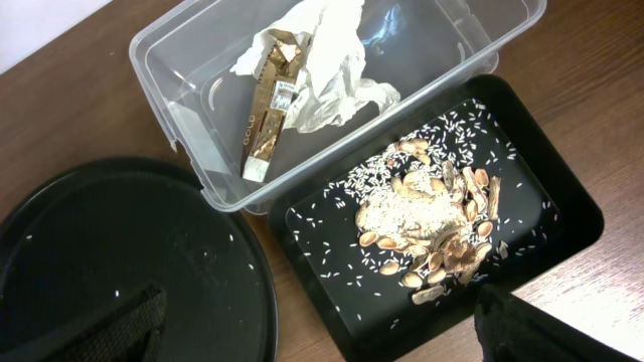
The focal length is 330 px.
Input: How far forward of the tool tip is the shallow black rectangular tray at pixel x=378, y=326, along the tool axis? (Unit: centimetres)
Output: about 17 cm
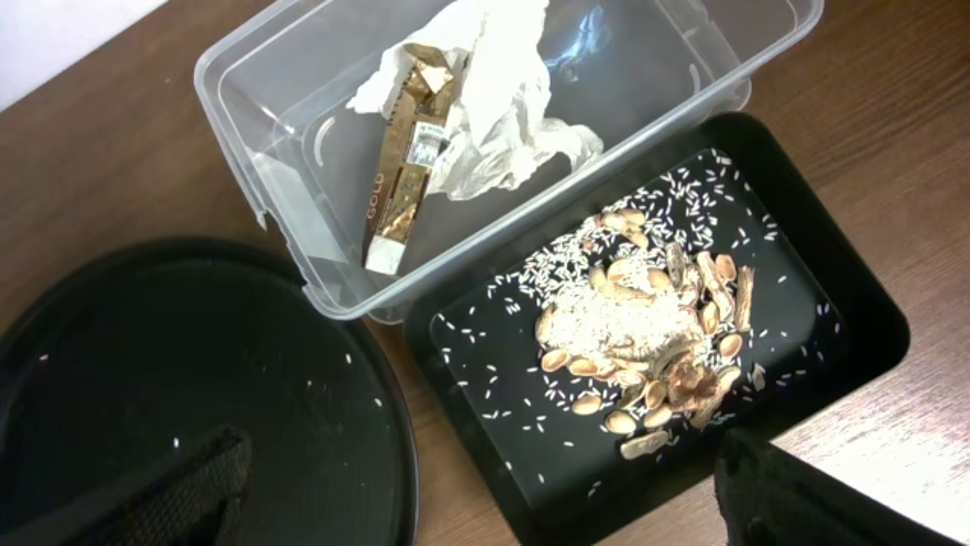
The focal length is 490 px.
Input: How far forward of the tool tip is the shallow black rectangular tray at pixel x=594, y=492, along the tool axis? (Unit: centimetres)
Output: about 17 cm
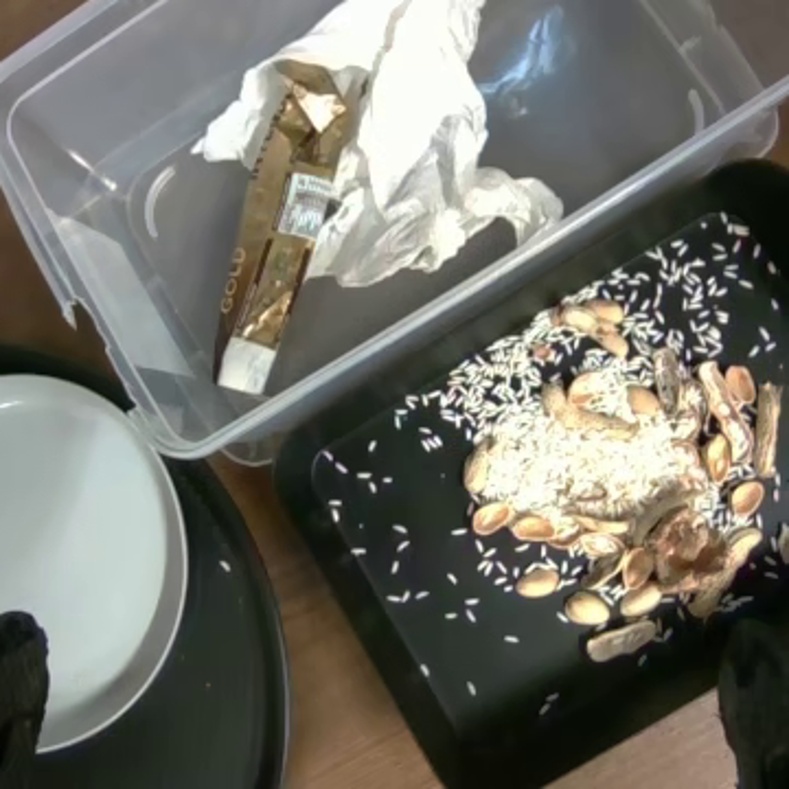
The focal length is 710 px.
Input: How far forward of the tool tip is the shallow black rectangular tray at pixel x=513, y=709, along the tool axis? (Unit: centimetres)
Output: about 17 cm
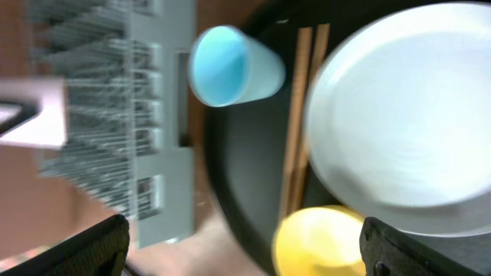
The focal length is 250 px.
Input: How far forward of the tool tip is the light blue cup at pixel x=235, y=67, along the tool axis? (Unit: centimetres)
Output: about 23 cm
